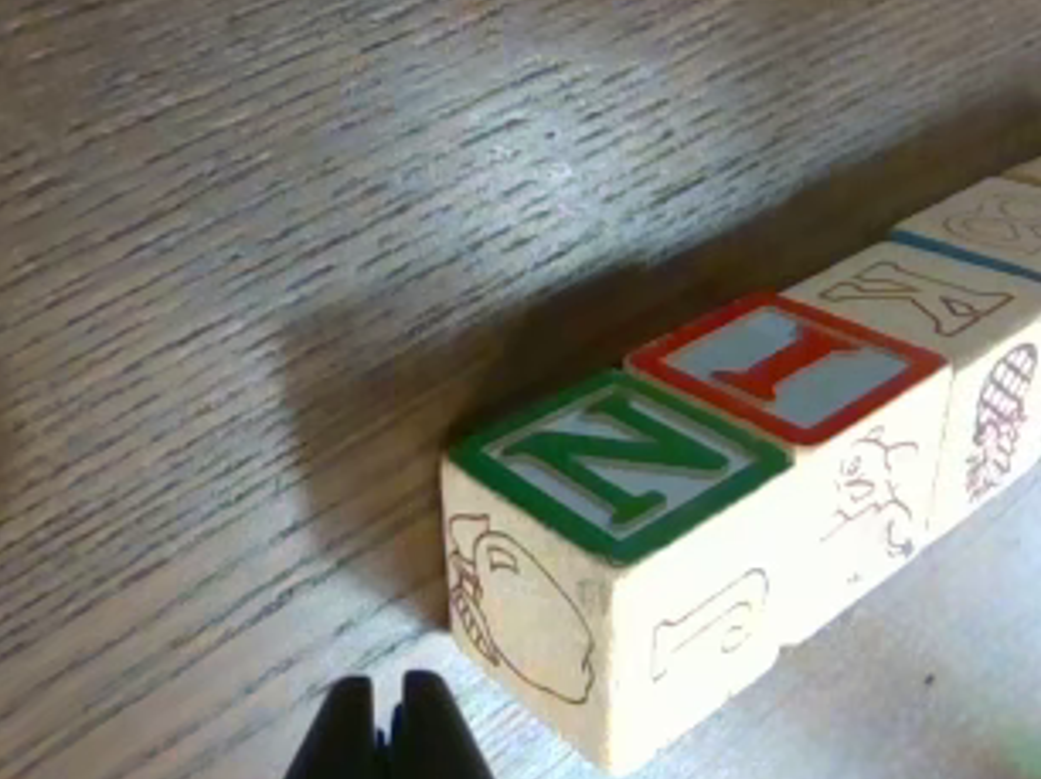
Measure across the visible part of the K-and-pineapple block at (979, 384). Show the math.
True size ≈ 3.8 cm
Endpoints: (894, 242), (1027, 464)
Apparent size = sqrt((1027 - 894)^2 + (464 - 242)^2) = 259 px
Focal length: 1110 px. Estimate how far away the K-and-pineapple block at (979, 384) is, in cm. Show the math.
Depth = focal length * true size / apparent size = 1110 * 3.8 / 259 = 16.3 cm
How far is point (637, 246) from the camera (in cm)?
14.0
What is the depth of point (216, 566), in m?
0.118
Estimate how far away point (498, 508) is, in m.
0.123
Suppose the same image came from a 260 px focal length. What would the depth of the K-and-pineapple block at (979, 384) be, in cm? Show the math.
Depth = focal length * true size / apparent size = 260 * 3.8 / 259 = 3.8 cm
